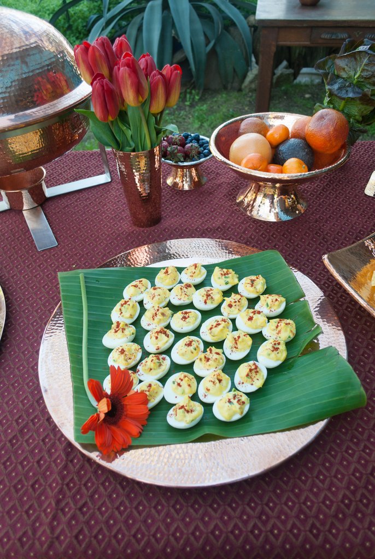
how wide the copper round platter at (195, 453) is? Roughly 17.1in
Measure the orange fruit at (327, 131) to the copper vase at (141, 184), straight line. Roughly 15.9in
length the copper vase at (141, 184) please Roughly 6.3in
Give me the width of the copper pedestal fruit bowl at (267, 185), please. Roughly 11.1in
